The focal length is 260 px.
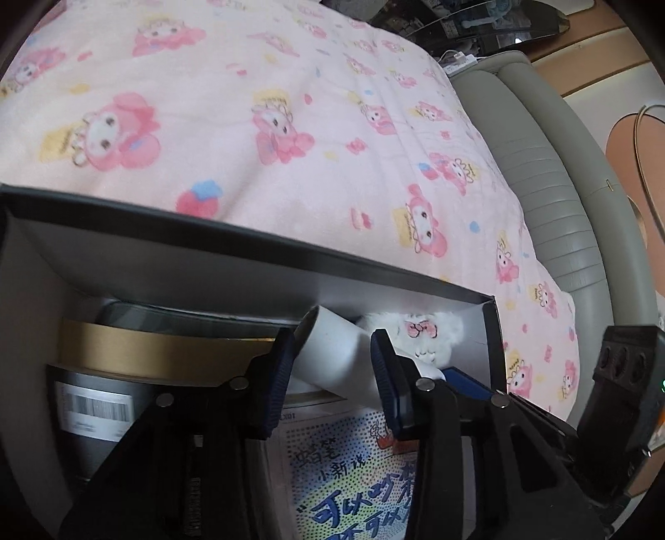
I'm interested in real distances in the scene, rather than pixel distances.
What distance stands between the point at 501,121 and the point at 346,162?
0.864m

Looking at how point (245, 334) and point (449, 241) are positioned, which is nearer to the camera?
point (245, 334)

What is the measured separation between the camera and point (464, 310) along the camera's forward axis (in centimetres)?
20.5

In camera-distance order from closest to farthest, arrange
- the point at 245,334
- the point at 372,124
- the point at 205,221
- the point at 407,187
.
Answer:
the point at 205,221 < the point at 245,334 < the point at 407,187 < the point at 372,124

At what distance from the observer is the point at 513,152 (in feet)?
2.065

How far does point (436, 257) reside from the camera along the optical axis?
27.5 centimetres

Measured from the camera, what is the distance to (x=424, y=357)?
17.8 centimetres

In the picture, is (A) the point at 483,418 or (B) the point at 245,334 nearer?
(A) the point at 483,418

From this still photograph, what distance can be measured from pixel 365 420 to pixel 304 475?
57mm

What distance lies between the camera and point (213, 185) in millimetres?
150

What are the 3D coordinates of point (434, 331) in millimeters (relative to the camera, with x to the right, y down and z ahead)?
(84, 49, 191)

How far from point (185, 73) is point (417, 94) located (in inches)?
20.67

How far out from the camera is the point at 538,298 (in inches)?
15.32

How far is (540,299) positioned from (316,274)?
1.710 ft

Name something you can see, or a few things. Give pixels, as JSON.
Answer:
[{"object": "barcode label", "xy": [96, 409]}]

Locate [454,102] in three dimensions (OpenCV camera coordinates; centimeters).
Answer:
(34.2, -46.6, 53.0)

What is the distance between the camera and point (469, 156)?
14.97 inches

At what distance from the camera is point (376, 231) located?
0.226 meters
